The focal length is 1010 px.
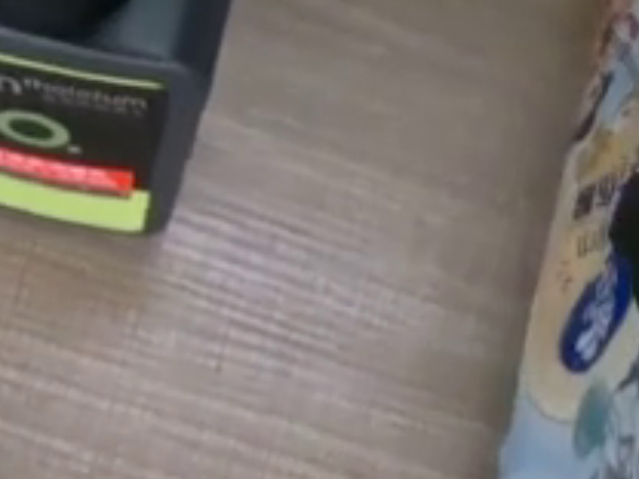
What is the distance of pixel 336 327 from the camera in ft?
0.863

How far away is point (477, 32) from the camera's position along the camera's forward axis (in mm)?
298

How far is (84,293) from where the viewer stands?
0.249 metres

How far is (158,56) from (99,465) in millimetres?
117

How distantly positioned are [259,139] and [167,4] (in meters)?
0.110

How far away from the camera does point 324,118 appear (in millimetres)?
278

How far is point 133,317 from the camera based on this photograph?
250mm

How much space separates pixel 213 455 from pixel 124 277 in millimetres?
50

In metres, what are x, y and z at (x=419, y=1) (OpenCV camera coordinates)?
(0.026, -0.067, 0.296)

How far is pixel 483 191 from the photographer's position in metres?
0.283

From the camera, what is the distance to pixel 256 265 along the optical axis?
0.262m

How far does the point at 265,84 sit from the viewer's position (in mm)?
277

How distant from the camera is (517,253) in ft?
0.922

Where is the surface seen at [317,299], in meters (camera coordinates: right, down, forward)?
(-0.002, 0.015, 0.264)

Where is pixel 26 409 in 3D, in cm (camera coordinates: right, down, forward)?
(-7.2, 4.2, 23.8)
